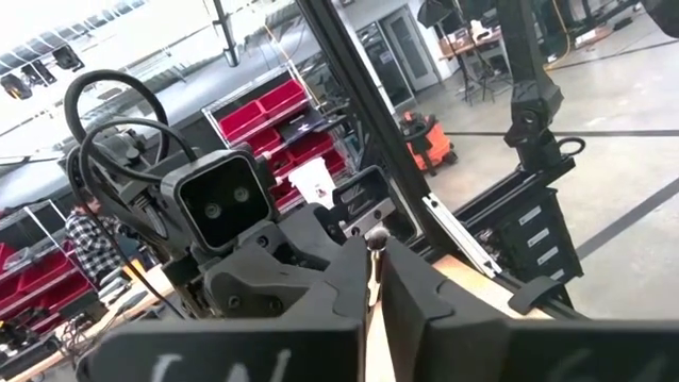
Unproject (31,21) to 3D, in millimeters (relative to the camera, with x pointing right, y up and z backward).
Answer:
(-2852, 1566, -3206)

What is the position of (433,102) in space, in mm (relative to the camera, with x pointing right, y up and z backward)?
(1237, 1160, -4523)

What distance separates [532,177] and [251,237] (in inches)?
22.05

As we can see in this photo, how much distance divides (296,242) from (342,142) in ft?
12.510

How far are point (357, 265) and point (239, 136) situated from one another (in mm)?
4254

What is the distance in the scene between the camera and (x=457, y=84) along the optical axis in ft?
14.522

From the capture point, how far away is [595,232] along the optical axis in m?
1.512

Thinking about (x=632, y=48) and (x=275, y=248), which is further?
(x=632, y=48)

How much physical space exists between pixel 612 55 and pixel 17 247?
21.985 ft

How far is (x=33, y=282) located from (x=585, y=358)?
4970 millimetres

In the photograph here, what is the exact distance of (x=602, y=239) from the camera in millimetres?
1447

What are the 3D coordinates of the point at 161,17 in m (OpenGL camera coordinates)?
(-1.932, 1.879, -3.732)

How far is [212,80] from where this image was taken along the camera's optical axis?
426.0 centimetres

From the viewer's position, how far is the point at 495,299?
0.417 meters

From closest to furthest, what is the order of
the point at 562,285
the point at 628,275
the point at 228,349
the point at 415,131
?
the point at 228,349 < the point at 562,285 < the point at 628,275 < the point at 415,131

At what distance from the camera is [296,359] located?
0.035 m

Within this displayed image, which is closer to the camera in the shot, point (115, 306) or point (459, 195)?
point (115, 306)

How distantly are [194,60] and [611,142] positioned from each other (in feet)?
13.859

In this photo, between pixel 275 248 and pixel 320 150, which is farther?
pixel 320 150

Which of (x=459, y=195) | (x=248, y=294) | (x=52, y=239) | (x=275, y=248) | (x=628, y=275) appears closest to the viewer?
(x=248, y=294)

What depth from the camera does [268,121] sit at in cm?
407.3

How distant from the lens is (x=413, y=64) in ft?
14.925

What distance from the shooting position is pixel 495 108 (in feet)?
12.974
